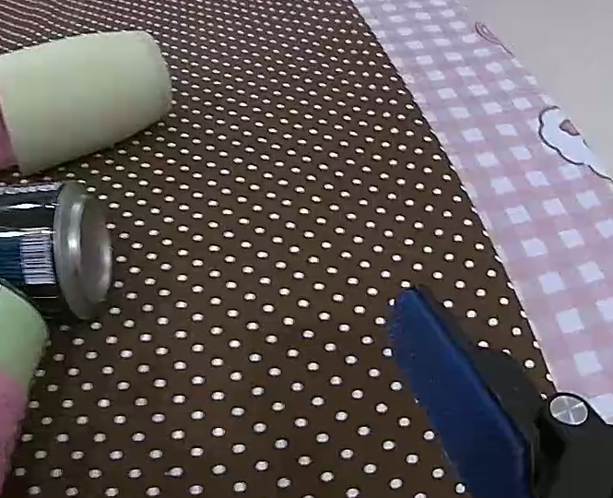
the surface at (590, 85) z-depth - 1634 millimetres.
brown polka-dot tablecloth in frame - Yes.
farther object (the surface at (607, 51) | the surface at (467, 70)) - The surface at (607, 51).
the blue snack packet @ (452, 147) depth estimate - Not in frame.
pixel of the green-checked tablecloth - Not visible.
